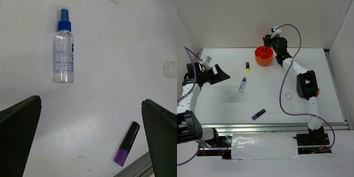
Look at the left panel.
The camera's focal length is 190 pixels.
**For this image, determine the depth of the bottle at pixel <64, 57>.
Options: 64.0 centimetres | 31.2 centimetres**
31.2 centimetres

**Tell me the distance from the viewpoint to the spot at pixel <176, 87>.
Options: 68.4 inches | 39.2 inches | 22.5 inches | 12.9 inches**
22.5 inches

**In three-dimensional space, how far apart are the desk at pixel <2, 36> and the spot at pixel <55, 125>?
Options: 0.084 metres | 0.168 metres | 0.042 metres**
0.168 metres

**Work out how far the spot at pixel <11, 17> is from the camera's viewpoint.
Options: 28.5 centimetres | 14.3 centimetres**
28.5 centimetres

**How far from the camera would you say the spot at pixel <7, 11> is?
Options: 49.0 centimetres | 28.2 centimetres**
28.2 centimetres

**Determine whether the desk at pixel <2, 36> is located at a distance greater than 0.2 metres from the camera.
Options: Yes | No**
Yes

